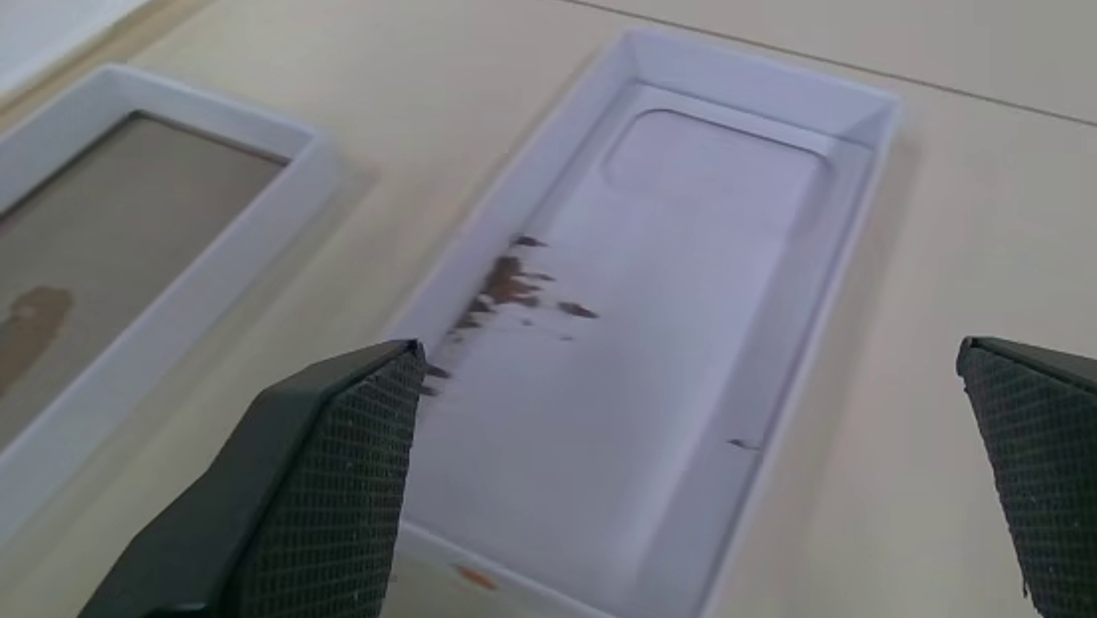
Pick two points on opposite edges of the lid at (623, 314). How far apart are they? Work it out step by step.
Actual span ≈ 10.4 cm
Endpoints: (454, 246), (798, 385)
Span in the image = sqrt((798 - 454)^2 + (385 - 246)^2) = 371 px
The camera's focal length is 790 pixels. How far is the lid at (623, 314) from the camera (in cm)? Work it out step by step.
Depth = focal length * actual span / span in the image = 790 * 10.4 / 371 = 22.1 cm
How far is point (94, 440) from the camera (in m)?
0.202
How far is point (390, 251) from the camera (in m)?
0.238
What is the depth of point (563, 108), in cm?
25.8
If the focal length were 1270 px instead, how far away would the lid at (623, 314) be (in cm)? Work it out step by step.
Depth = focal length * actual span / span in the image = 1270 * 10.4 / 371 = 35.6 cm
